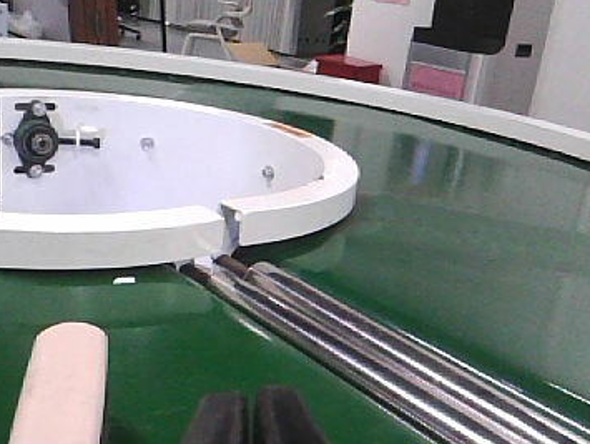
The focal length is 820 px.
* **pixel (62, 365) distance to camera (feet):** 1.3
* **farther item, pixel (47, 5) vs pixel (359, 183):** pixel (47, 5)
* **pixel (98, 42) or pixel (54, 70) nearer camera:** pixel (54, 70)
* **pixel (78, 17) or pixel (524, 374) in front:** pixel (524, 374)
* **3D distance between pixel (98, 42) and pixel (47, 5) (feet):** 0.6
